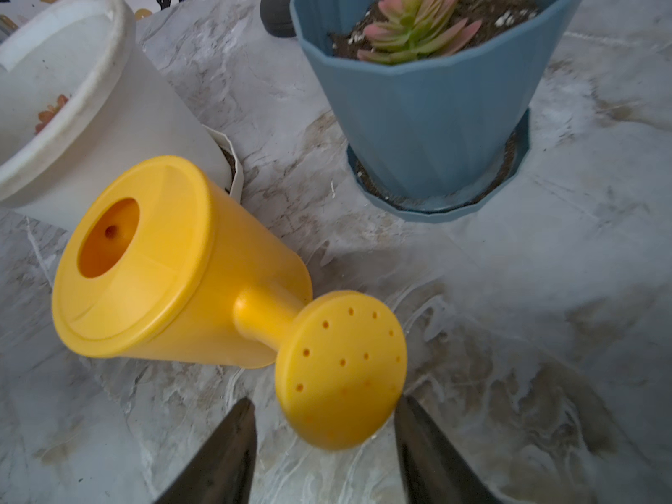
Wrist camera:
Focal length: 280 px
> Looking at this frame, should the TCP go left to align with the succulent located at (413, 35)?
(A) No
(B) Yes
(A)
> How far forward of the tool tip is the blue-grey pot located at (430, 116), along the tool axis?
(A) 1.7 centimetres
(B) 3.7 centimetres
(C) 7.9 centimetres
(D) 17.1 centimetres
(C)
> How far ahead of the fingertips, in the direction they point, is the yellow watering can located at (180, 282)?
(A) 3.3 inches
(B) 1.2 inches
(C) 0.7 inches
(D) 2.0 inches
(B)
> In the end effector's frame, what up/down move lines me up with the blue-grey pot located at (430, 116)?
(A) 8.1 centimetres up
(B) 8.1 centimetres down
(A)
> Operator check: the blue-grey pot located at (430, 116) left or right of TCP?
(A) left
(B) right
(B)
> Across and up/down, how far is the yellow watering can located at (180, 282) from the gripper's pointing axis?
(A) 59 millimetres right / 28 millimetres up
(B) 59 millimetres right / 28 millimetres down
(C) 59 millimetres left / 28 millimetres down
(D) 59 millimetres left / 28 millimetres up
(D)
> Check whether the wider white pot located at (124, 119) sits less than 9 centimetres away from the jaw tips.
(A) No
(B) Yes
(A)
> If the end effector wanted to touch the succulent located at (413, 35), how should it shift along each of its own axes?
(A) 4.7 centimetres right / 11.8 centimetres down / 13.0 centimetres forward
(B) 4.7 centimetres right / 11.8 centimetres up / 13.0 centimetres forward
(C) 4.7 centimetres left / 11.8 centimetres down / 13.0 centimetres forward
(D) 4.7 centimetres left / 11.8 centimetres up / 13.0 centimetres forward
(B)
